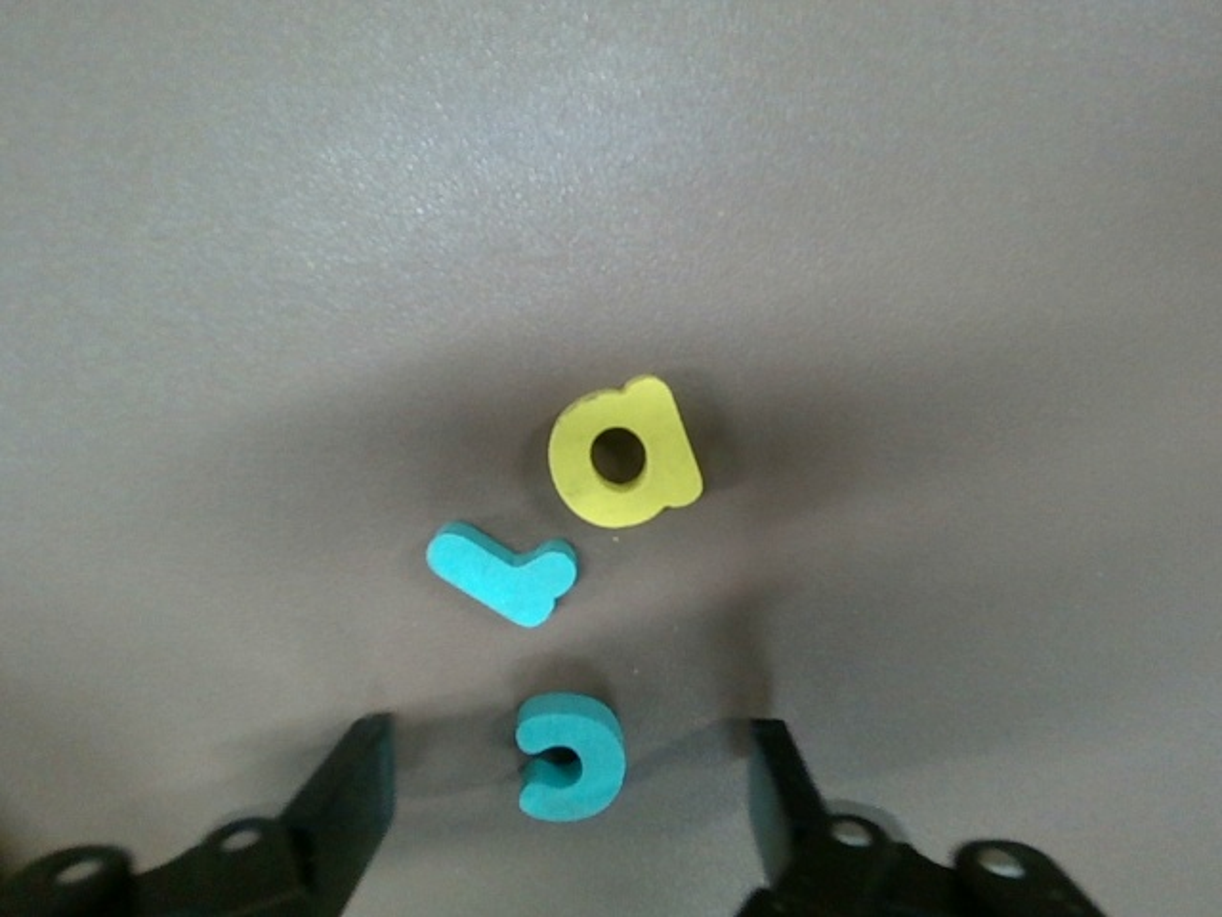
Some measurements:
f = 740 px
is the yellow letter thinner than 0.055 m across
Yes
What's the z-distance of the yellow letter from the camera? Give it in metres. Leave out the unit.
0.131
